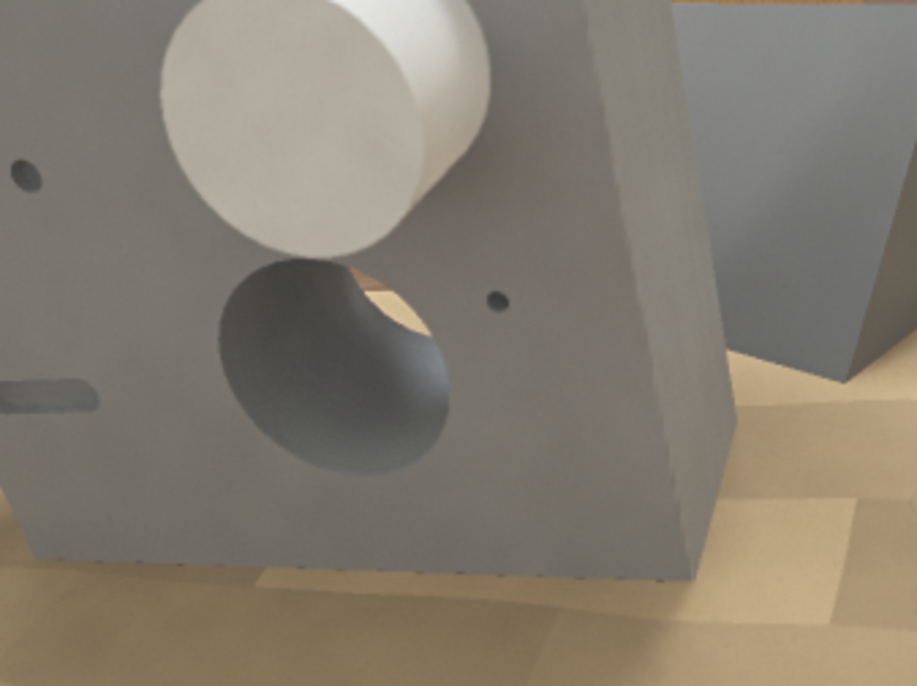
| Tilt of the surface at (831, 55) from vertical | 37° |
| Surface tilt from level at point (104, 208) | 90° |
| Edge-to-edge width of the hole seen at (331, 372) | 5cm |
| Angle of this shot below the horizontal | 26° |
